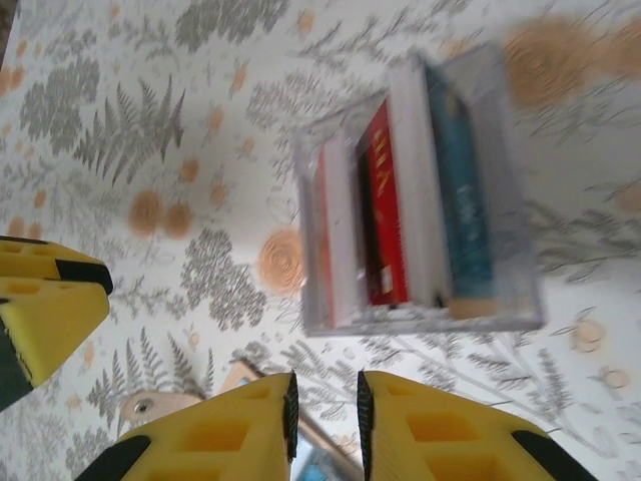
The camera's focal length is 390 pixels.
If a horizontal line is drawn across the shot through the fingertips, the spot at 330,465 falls below it.
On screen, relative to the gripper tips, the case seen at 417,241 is higher.
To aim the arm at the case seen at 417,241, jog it 2.8 cm right and 2.0 cm up.
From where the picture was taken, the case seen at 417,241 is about 12.2 cm away.
